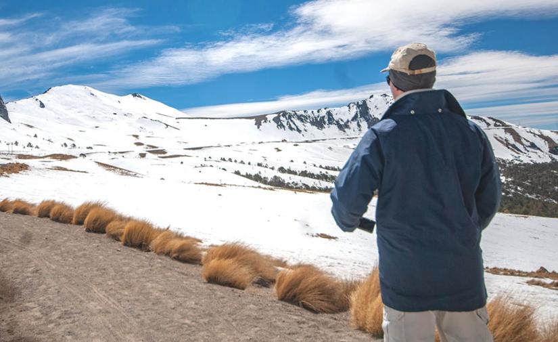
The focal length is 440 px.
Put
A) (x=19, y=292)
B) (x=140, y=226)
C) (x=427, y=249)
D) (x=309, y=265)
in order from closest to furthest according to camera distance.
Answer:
(x=427, y=249) → (x=19, y=292) → (x=309, y=265) → (x=140, y=226)

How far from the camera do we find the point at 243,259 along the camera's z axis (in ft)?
23.7

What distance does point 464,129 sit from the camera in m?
2.39

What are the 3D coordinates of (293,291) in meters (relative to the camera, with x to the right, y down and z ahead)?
(0.20, 1.60, 5.78)

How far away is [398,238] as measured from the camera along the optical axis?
7.70 ft

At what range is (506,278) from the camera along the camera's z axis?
12.3m

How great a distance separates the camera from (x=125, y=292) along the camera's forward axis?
545 centimetres

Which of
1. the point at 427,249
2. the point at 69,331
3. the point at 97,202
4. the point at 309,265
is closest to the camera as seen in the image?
the point at 427,249

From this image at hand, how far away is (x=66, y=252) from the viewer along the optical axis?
23.8ft

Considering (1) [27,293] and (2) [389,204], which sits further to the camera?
(1) [27,293]

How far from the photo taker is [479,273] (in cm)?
241

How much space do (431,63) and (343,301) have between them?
404cm

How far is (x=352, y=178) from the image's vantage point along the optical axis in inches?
91.2

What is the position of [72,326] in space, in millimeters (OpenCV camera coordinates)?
(-2050, 1546, 4324)

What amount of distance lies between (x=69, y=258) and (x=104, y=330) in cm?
311

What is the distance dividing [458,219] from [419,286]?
1.36ft

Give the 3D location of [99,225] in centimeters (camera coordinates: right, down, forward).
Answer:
(-392, 120, 951)

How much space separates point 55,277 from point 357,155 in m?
5.19

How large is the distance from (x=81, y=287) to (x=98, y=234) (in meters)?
3.97

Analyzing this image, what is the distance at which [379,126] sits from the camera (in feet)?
7.70

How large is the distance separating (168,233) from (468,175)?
699 cm

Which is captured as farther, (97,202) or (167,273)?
(97,202)

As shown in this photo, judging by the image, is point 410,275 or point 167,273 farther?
point 167,273
